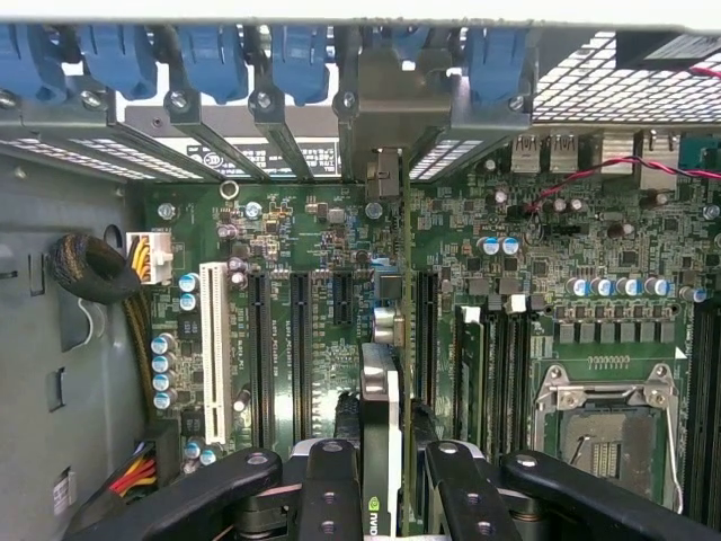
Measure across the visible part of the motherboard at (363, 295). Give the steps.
Real size ~ 26.6 cm
Edges: (172, 277), (693, 327)
Apparent size = sqrt((693 - 172)**2 + (327 - 277)**2) = 523 px
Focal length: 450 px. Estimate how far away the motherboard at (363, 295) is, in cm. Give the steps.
Depth = focal length * real size / apparent size = 450 * 26.6 / 523 = 22.9 cm
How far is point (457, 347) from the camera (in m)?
0.222
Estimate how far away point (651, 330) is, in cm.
21.8
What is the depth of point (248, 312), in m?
0.218
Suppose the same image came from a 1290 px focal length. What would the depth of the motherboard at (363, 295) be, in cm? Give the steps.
Depth = focal length * real size / apparent size = 1290 * 26.6 / 523 = 65.6 cm
